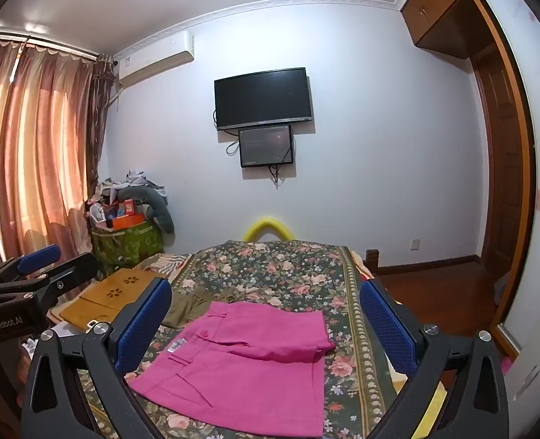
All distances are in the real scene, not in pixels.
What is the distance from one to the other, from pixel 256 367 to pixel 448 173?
6.754 ft

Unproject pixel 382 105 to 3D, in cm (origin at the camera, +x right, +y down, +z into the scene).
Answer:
(89.8, -90.2, 146.4)

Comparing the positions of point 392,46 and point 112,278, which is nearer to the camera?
point 112,278

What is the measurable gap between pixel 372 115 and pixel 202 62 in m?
1.522

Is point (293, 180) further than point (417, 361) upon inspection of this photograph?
Yes

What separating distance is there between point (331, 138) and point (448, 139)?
1.110 metres

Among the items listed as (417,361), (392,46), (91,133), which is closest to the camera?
(417,361)

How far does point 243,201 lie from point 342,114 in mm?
1050

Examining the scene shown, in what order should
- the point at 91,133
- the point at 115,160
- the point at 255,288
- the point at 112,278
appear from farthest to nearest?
the point at 115,160, the point at 91,133, the point at 112,278, the point at 255,288

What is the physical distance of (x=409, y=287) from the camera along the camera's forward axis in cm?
152.9

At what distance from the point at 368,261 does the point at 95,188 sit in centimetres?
240.8

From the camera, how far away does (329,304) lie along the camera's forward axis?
0.631 meters

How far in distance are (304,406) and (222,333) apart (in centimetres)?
27.9

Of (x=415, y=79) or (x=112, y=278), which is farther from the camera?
(x=415, y=79)

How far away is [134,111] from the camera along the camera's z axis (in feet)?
5.811

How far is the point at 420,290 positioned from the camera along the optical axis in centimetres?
145.1

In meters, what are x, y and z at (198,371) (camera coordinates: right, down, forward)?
(-0.126, 0.272, 0.321)

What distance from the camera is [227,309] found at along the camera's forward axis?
582mm

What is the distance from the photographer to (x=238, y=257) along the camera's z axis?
100.6 cm

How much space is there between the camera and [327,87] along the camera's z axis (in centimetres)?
150.1

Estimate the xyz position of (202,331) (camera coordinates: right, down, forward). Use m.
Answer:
(-0.160, 0.268, 0.473)

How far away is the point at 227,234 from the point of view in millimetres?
1891

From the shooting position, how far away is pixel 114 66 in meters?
1.642
